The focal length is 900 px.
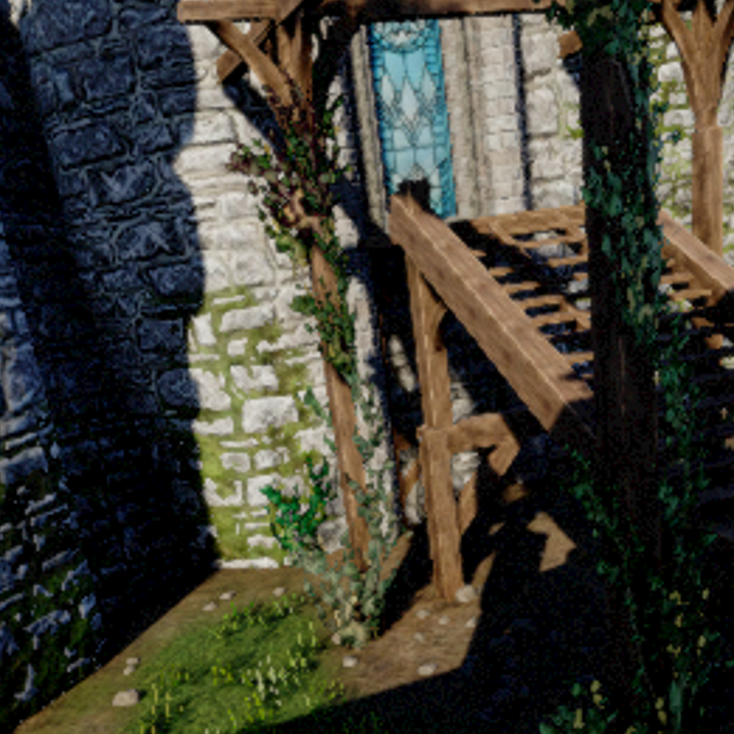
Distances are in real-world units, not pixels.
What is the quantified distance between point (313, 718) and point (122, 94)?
988 centimetres

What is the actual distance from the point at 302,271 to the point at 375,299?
1264 mm

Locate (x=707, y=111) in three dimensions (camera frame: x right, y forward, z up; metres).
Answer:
(4.65, 13.16, 3.31)

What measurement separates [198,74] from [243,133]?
99cm

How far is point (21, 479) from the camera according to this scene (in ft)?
37.1

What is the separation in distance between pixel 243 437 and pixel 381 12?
264 inches

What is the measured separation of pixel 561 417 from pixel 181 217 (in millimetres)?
7846

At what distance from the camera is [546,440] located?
665 inches

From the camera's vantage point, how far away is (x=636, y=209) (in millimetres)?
5363

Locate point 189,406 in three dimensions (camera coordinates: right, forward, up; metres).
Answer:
(-2.97, 15.34, -0.78)

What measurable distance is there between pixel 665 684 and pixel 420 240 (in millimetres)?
7002

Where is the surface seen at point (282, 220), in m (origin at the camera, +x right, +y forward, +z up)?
(-0.97, 11.04, 1.57)

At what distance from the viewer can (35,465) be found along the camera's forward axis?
37.9 feet

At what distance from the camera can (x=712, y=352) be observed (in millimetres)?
10270

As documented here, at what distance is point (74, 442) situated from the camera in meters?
14.8

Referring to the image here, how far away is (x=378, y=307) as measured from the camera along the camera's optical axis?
15.3 metres

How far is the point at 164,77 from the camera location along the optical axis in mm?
14442

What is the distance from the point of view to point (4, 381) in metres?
11.3
